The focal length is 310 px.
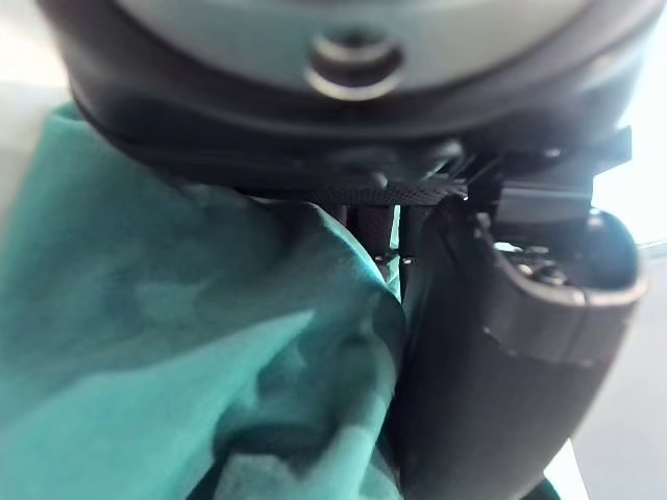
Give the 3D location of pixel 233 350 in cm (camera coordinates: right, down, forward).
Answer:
(-2.3, 1.7, 6.2)

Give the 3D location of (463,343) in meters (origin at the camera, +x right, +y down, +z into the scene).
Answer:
(0.019, 0.013, 0.052)

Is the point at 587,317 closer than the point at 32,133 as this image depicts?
Yes

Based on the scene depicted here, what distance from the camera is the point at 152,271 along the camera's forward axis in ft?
0.226

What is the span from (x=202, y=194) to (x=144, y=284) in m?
0.026

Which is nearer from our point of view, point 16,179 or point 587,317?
point 587,317

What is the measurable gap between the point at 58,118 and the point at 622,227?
117 mm

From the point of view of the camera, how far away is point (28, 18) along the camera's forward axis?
0.091 meters

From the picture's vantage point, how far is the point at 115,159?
7.2 centimetres

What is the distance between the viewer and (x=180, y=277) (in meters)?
0.070

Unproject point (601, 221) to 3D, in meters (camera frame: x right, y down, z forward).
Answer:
(0.043, -0.008, 0.053)

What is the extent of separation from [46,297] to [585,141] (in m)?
0.102

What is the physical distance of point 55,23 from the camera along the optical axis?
0.038 metres

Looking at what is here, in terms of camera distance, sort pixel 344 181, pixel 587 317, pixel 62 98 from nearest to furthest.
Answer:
pixel 587 317 < pixel 344 181 < pixel 62 98

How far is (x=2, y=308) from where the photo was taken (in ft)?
0.189

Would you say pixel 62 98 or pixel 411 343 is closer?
pixel 411 343

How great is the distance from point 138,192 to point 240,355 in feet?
0.151

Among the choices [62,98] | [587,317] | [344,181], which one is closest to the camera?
[587,317]

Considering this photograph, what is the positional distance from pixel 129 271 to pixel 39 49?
8.6 centimetres

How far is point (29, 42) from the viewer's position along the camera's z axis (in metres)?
0.091

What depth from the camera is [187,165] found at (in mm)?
61

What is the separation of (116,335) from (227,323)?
0.069 ft

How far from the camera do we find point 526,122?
0.046 metres
